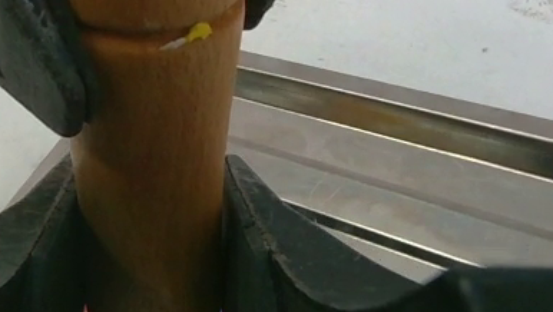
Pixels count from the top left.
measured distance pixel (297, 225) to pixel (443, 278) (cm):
6
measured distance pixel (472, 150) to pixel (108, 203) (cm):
19
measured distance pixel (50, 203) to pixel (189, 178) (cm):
3
